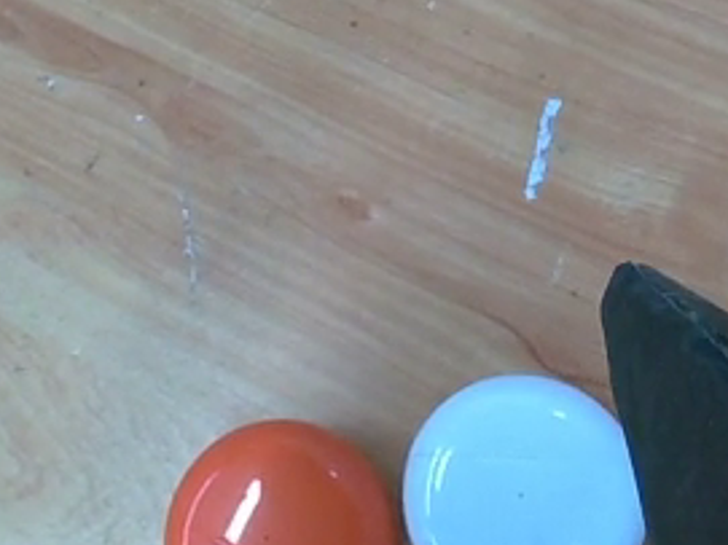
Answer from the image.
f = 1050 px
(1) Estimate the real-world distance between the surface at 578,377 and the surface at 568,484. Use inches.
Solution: 1.2 inches
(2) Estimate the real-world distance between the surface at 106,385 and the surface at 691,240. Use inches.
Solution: 5.6 inches
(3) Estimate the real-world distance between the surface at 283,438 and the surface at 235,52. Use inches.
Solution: 4.1 inches
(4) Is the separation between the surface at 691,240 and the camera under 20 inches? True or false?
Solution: True
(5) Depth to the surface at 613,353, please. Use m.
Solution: 0.153 metres
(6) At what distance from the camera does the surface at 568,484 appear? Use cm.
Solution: 21.5 centimetres
